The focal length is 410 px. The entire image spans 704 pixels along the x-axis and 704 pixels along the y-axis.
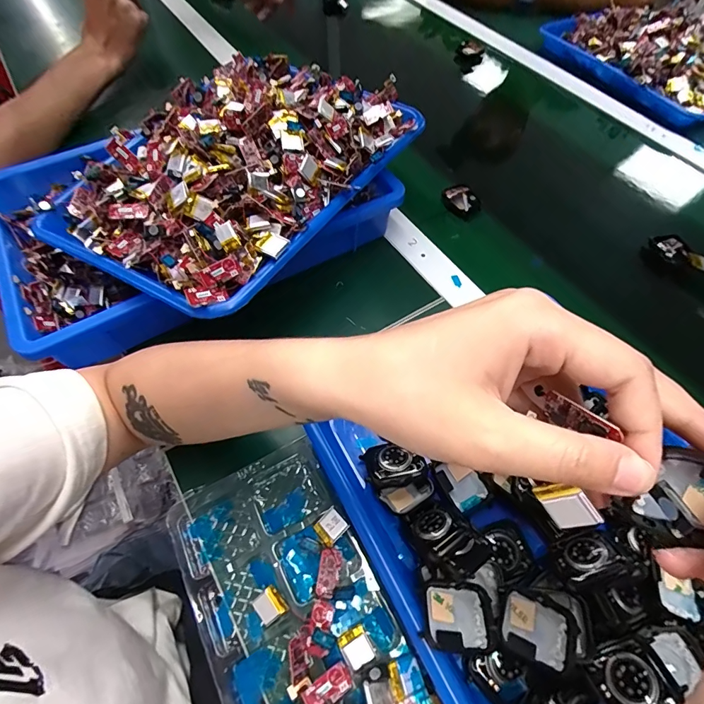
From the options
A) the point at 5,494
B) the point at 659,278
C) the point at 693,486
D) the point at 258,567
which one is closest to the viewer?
the point at 693,486

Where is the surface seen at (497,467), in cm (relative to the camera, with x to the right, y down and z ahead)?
(4.9, 3.9, 13.7)

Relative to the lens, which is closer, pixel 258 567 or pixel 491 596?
pixel 491 596

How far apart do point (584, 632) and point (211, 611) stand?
23.5 cm

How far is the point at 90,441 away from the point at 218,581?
133 mm

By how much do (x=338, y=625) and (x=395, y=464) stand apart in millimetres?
110

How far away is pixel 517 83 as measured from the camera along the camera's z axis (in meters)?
1.24

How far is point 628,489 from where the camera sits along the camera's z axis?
5.35 inches

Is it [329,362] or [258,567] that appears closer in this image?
[329,362]

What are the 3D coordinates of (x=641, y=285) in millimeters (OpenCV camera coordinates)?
(669, -153, 947)

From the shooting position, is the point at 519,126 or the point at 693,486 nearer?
the point at 693,486

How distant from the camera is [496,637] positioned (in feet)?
0.78

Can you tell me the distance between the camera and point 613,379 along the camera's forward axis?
137 mm

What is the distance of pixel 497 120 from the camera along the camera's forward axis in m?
1.31

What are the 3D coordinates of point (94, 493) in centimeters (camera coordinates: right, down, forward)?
(-52.1, 28.7, 82.8)

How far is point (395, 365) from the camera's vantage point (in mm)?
148

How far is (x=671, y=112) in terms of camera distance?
60.4cm

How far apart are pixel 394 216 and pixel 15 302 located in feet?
1.17

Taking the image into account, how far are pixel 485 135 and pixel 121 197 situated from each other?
130.2 cm

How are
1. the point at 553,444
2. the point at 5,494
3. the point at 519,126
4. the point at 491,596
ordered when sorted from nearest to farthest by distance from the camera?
the point at 553,444, the point at 5,494, the point at 491,596, the point at 519,126

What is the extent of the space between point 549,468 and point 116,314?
0.34 metres

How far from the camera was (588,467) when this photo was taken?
133mm

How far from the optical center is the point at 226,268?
0.969 feet
